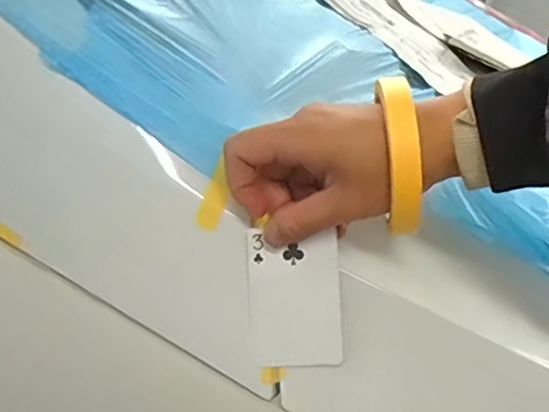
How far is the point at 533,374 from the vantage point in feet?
1.186

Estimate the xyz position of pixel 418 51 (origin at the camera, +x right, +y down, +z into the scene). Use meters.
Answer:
(0.176, -0.190, 0.699)

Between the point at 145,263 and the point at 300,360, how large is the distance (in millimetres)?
123

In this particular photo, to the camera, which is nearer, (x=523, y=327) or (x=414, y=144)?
(x=414, y=144)

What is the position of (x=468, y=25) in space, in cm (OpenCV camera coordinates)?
(31.0, -29.0, 91.0)

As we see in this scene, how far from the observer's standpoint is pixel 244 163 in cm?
33.9

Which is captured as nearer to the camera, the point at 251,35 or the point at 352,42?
the point at 251,35

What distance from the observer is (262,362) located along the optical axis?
36.1 centimetres

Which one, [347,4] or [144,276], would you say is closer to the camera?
[144,276]

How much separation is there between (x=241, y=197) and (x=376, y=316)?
115 millimetres

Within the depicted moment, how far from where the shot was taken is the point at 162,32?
0.422 metres

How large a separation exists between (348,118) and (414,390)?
0.571 ft

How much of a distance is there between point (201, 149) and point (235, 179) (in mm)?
56

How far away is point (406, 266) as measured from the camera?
38.5 cm

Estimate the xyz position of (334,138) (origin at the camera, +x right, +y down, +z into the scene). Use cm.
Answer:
(3.4, -3.8, 32.0)

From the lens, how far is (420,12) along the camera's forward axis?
32.73 inches

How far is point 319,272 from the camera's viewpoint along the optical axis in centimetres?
36.4

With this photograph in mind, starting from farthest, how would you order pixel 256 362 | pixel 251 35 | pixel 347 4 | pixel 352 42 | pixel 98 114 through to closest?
pixel 347 4
pixel 352 42
pixel 251 35
pixel 98 114
pixel 256 362

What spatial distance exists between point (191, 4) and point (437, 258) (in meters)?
0.284

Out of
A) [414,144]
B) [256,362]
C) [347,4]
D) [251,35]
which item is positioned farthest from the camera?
[347,4]

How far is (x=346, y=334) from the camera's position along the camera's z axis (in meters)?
0.361

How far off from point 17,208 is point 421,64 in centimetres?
48.2

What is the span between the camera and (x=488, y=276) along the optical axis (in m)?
0.403
